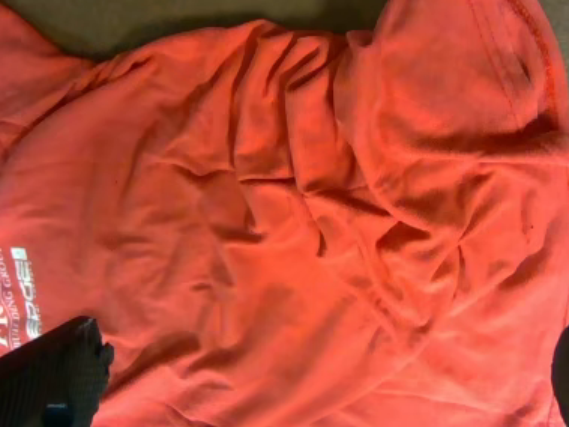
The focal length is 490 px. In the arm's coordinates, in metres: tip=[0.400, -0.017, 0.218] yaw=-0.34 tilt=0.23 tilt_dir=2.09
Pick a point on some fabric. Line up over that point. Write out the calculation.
Fabric: at (289, 197)
Going straight down, the gripper lands at: (391, 132)
Error right in the picture: about -0.064 m
Error up in the picture: about -0.046 m
Picture right, in the arm's axes = (cos(yaw), sin(yaw)) = (cos(-0.34), sin(-0.34)) = (0.943, -0.333)
Picture up, in the arm's axes = (-sin(yaw), cos(yaw)) = (0.333, 0.943)
Move = error right * picture right + error up * picture up = -0.064 * (0.943, -0.333) + (-0.046) * (0.333, 0.943) = (-0.076, -0.022) m
New position = tip + move = (0.400, -0.017) + (-0.076, -0.022) = (0.324, -0.039) m
Length of the move = sqrt((-0.076)^2 + (-0.022)^2) = 0.079 m
Lined up to begin with (within 0.02 m)? 0.079 >= 0.02, so no
